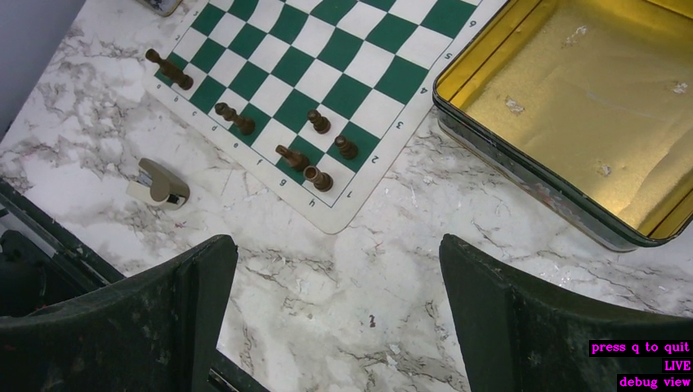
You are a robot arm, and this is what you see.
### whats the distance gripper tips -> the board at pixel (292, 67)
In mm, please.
268 millimetres

